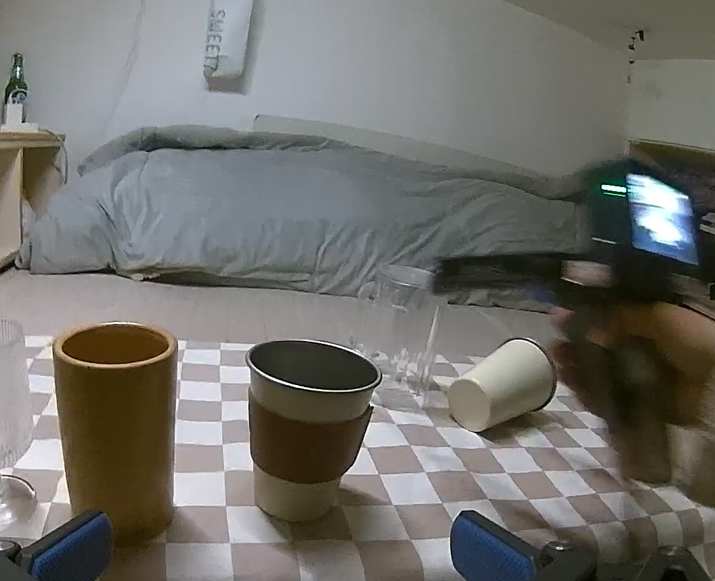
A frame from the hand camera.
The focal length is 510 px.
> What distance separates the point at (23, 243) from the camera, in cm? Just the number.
96.9
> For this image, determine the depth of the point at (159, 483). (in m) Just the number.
0.266
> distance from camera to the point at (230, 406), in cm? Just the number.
44.7
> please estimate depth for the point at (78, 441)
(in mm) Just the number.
236
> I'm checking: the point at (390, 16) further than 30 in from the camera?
Yes
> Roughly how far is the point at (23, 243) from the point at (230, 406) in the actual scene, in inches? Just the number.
33.2
